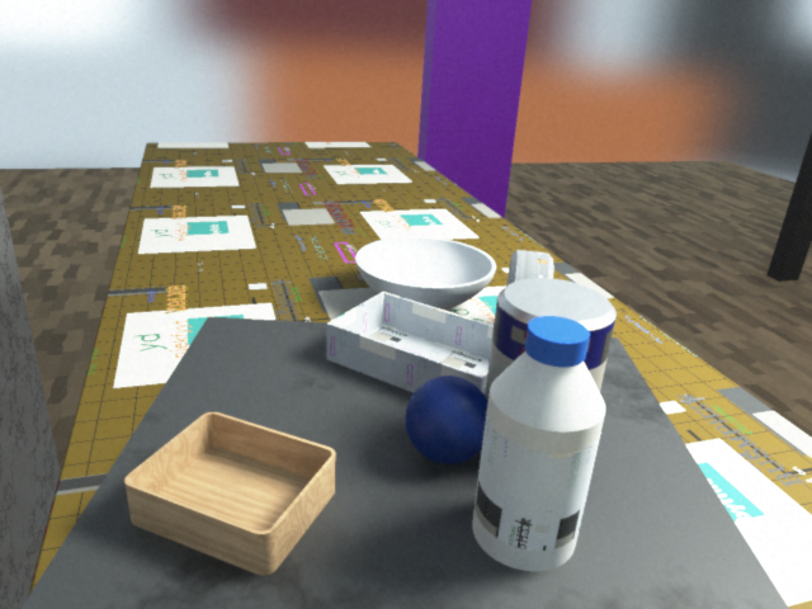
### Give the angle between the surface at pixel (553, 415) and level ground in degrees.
57

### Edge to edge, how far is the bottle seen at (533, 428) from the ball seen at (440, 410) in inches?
0.8

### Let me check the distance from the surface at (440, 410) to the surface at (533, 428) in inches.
3.7

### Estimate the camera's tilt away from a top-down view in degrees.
65

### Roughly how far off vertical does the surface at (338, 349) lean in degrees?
0

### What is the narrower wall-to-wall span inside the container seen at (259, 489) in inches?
2.9

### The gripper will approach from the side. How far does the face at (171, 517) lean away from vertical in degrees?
0

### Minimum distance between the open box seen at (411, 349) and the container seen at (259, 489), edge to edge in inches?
4.8

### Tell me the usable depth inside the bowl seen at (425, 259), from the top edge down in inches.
1.5

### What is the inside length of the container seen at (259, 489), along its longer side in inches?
3.6

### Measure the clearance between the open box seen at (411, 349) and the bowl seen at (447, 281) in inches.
0.2

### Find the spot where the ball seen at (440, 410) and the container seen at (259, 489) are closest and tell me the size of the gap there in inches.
2.0

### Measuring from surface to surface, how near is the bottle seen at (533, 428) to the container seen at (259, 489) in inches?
3.3

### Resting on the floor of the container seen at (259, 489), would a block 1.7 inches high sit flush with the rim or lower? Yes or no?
No

